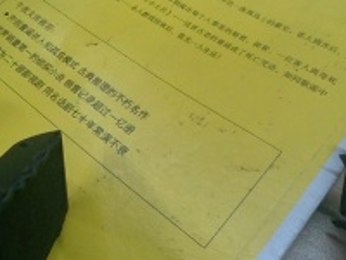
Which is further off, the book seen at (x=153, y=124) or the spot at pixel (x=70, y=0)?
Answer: spot at pixel (x=70, y=0)
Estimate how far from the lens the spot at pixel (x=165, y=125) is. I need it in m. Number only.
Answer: 0.111
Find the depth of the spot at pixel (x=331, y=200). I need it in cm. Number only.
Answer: 10.7
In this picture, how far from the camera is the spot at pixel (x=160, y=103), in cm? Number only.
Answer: 11.5
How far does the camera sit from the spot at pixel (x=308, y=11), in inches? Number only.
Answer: 5.1
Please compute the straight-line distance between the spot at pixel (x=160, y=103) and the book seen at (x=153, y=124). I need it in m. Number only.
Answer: 0.008
